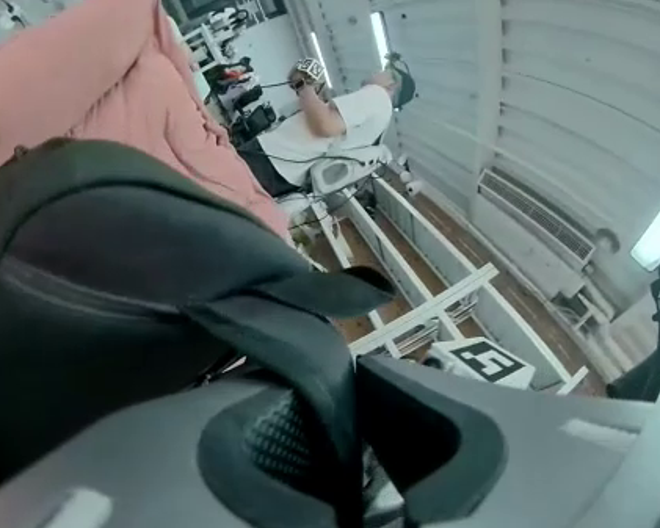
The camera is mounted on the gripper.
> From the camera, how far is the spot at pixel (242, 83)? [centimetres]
Its depth is about 380.9 centimetres.
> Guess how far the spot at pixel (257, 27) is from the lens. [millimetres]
It's roughly 3606 millimetres from the lens.
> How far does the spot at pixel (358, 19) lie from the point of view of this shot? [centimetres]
About 251.7 centimetres.
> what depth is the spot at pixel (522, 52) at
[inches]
41.6 inches.
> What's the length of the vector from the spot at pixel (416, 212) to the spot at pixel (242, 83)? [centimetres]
About 432.1 centimetres.
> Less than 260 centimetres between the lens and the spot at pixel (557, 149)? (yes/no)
yes
